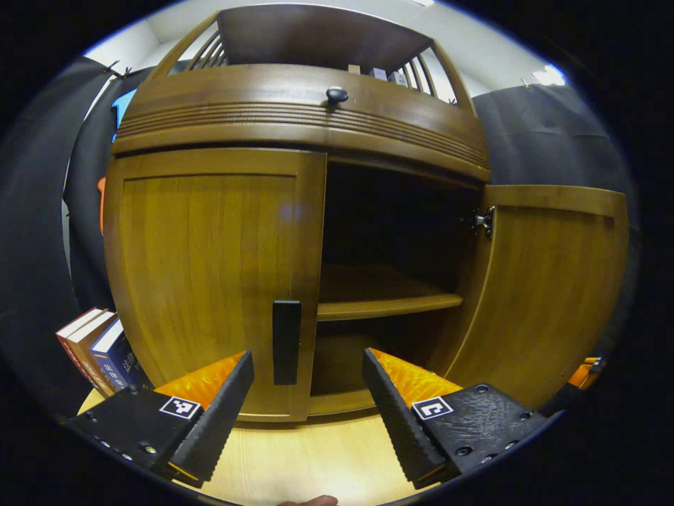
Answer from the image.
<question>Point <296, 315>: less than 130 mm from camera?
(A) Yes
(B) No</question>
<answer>B</answer>
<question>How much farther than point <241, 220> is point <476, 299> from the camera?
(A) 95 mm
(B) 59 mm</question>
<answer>A</answer>
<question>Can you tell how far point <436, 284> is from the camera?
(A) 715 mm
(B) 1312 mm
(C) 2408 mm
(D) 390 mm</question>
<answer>D</answer>
